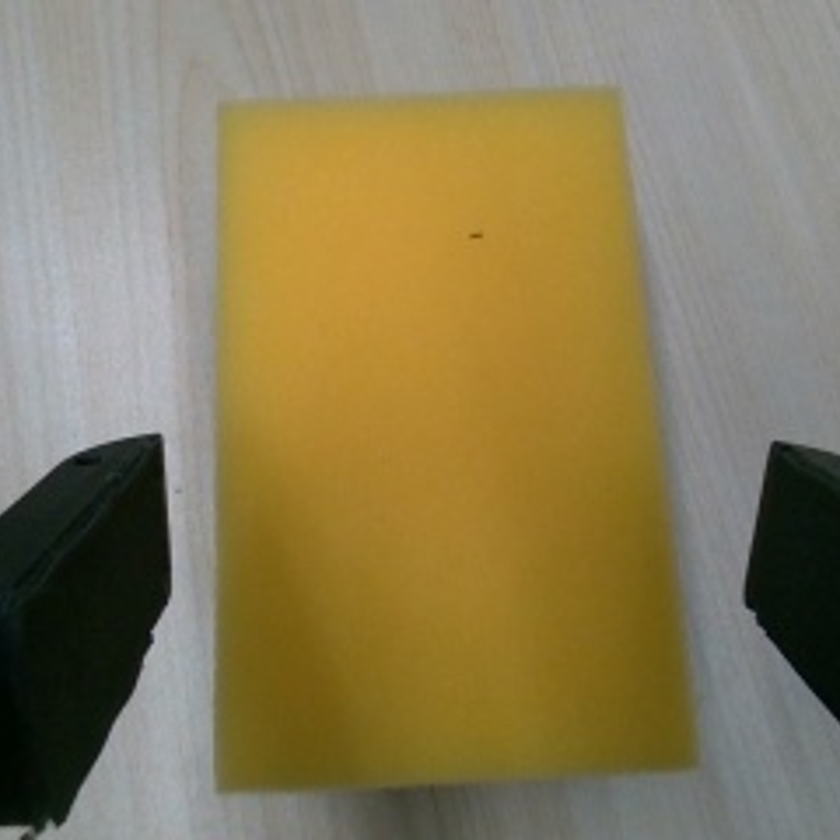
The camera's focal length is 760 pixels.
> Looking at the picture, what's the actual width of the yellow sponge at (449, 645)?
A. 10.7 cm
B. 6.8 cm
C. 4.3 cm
B. 6.8 cm
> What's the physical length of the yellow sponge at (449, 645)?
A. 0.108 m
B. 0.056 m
A. 0.108 m
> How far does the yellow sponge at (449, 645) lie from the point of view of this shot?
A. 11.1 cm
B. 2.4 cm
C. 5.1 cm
A. 11.1 cm
